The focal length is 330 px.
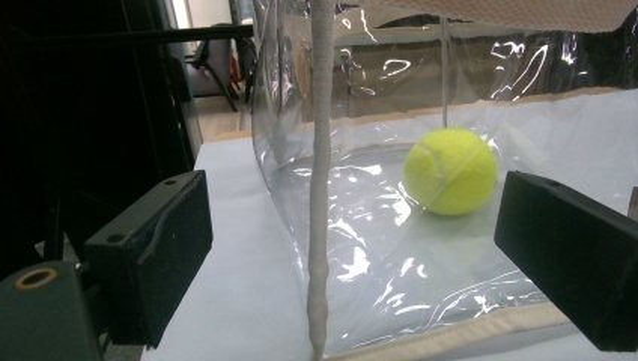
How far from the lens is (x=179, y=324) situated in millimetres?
186

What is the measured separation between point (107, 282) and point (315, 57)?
0.082 m

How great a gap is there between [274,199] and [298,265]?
94mm

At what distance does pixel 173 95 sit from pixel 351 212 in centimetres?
109.9

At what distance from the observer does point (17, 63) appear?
80.3 cm

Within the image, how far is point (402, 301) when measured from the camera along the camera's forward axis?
187 mm

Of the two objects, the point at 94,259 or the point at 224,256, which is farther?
the point at 224,256

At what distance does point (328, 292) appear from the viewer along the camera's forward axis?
0.648 ft

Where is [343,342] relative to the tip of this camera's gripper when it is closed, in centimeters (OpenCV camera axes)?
(0.3, 7.7, 5.4)

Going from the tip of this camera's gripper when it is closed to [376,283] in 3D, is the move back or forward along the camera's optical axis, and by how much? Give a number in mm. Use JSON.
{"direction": "forward", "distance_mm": 89}

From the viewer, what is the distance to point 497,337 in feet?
0.527

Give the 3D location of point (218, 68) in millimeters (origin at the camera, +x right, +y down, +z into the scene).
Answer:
(-842, -953, 2776)

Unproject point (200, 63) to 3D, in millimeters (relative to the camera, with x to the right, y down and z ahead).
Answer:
(-949, -944, 2641)

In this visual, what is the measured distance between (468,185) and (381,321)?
4.86 inches

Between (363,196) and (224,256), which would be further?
(363,196)

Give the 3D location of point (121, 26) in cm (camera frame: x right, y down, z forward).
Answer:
(-59.2, -46.3, 97.4)

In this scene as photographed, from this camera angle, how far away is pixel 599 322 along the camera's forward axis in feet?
0.226

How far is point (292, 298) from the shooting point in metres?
0.198

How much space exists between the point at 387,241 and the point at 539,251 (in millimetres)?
156

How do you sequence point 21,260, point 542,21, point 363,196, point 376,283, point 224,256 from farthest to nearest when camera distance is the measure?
point 21,260 → point 363,196 → point 224,256 → point 376,283 → point 542,21

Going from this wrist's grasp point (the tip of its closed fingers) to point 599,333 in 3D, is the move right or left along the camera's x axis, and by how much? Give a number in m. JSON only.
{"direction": "right", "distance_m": 0.050}

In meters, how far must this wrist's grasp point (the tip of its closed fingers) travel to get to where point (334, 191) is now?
0.196

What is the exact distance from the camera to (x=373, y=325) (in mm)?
174

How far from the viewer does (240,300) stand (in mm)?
199

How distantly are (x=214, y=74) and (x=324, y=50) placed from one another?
2876mm

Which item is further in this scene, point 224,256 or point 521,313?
point 224,256

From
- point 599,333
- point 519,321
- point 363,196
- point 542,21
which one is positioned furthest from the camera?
point 363,196
